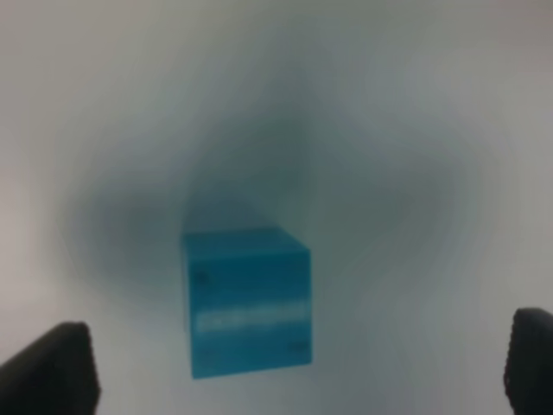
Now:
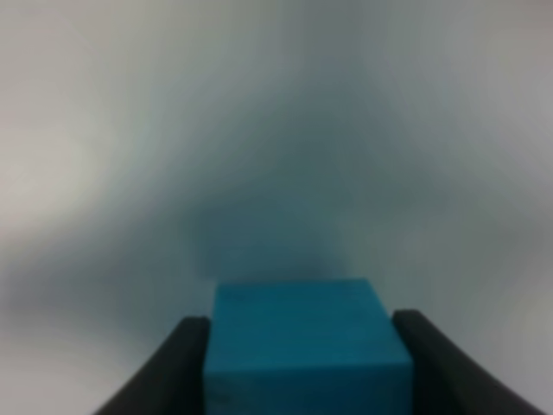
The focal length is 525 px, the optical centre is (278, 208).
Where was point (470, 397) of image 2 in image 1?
on the gripper
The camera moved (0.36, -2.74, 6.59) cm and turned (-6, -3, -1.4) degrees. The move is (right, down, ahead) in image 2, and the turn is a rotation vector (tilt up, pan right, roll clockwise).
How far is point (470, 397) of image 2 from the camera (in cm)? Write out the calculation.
Match in image 1: it moves with the camera, so can't triangulate
Depth ≈ 9.7 cm
